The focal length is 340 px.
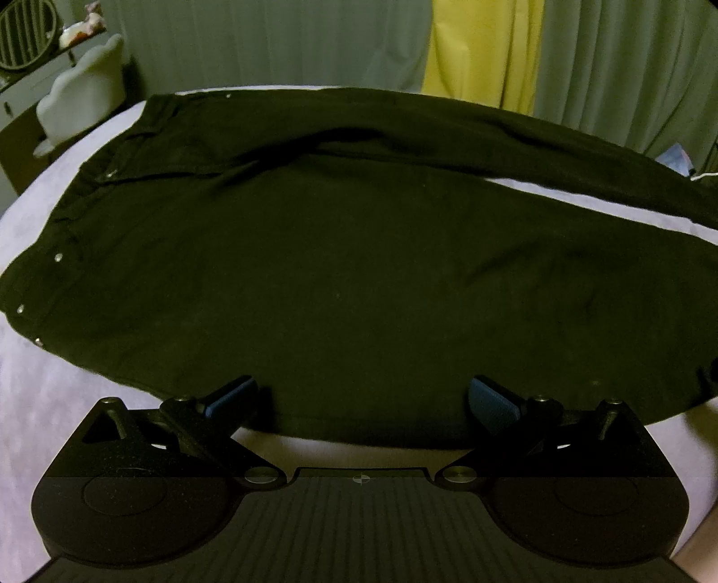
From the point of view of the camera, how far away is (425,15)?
0.68 m

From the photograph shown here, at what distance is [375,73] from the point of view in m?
0.88

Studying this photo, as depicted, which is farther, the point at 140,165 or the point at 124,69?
the point at 124,69

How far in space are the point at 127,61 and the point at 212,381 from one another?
5.580ft

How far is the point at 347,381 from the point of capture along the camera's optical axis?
0.16 metres

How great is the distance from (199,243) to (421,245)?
0.16 m

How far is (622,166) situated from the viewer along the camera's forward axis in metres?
0.22

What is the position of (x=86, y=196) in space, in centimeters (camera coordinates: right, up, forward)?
(-29.9, 10.8, 25.6)

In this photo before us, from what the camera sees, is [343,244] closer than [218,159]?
Yes

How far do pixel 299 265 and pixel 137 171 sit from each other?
8.90 inches

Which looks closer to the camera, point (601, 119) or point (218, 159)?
point (218, 159)

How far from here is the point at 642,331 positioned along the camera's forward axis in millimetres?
171

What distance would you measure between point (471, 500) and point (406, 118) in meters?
0.28

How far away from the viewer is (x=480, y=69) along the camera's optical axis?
0.75 meters

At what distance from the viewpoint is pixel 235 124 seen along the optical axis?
270 mm

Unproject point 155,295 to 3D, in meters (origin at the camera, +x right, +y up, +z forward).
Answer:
(-0.139, 0.001, 0.194)

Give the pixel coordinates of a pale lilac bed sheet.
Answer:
[41, 395]

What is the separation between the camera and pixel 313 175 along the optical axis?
0.26 m
